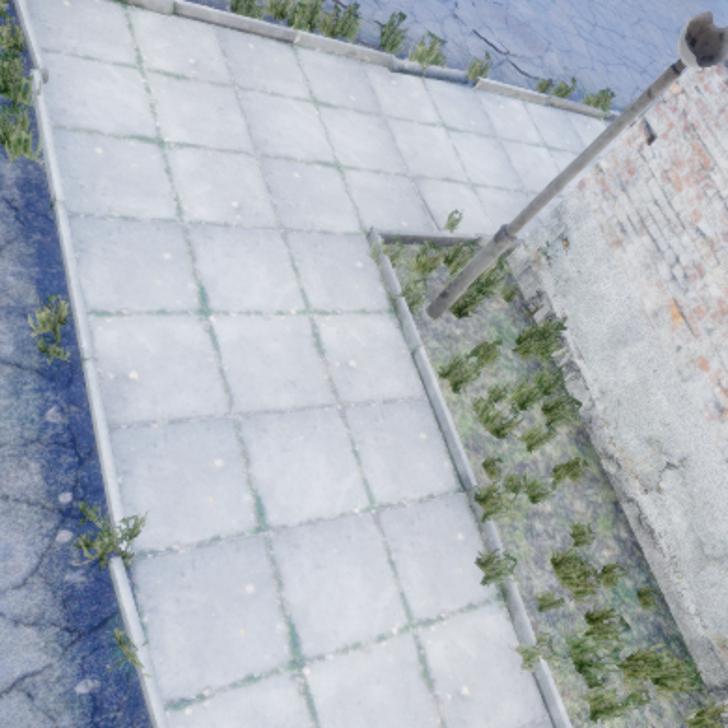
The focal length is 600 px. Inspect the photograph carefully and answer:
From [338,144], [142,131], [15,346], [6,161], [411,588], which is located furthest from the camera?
[338,144]

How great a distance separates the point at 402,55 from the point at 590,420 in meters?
5.88

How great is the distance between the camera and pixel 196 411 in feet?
15.5

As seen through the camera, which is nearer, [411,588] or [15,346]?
[15,346]

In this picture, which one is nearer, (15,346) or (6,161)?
(15,346)

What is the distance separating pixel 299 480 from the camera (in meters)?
4.80

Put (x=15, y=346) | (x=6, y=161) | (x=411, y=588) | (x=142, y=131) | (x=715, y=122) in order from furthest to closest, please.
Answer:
(x=142, y=131)
(x=715, y=122)
(x=6, y=161)
(x=411, y=588)
(x=15, y=346)

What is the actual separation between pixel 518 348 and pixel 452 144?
3.30 meters

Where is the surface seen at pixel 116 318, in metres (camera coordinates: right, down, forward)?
(-2.00, -0.34, 4.85)

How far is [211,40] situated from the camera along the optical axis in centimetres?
731

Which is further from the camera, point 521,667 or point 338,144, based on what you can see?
point 338,144

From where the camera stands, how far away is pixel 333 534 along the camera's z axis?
4.68 m

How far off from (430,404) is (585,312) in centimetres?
219

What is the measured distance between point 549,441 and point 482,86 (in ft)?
19.4

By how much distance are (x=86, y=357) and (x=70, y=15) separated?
4.10m

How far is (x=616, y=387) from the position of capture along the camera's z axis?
21.1 feet

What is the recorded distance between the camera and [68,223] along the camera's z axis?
4.96m

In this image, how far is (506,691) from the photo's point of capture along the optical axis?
15.1 ft

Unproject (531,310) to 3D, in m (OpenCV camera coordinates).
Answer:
(2.01, -0.59, 7.41)

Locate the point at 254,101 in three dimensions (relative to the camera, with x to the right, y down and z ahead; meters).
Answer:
(-1.23, -2.87, 7.09)

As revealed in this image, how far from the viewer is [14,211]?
495cm

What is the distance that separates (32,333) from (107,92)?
9.62ft

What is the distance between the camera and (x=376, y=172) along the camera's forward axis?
7.43 metres
